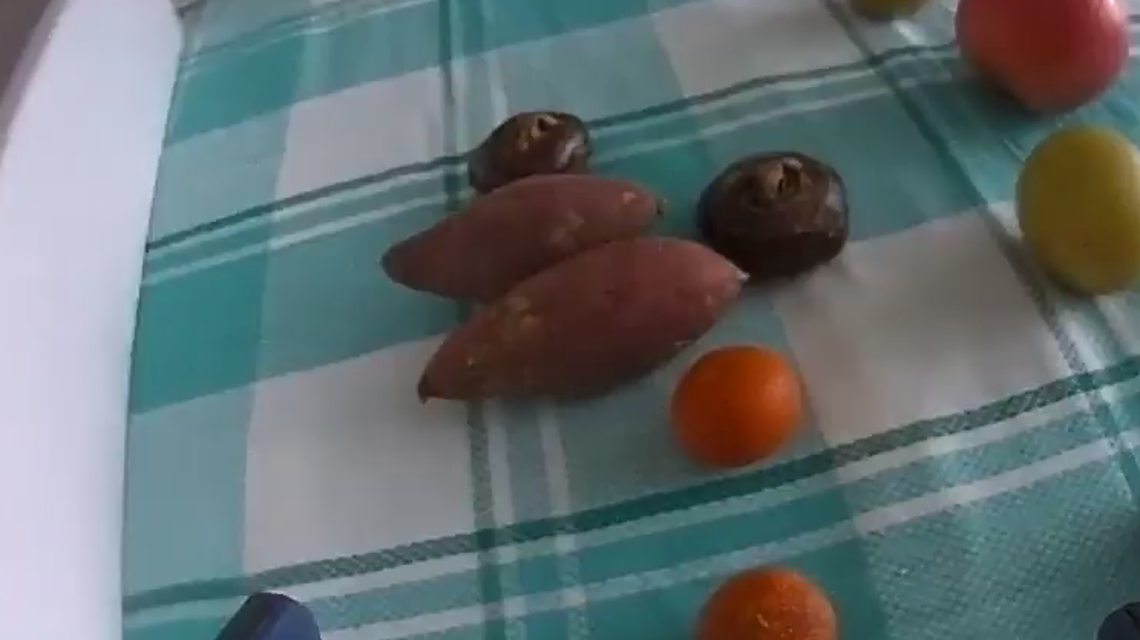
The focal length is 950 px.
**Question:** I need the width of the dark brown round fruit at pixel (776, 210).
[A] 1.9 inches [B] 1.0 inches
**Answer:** [A] 1.9 inches

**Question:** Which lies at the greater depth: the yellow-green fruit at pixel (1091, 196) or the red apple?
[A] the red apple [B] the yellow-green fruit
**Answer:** [A] the red apple

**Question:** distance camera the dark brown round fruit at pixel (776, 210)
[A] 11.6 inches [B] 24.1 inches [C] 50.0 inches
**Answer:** [A] 11.6 inches

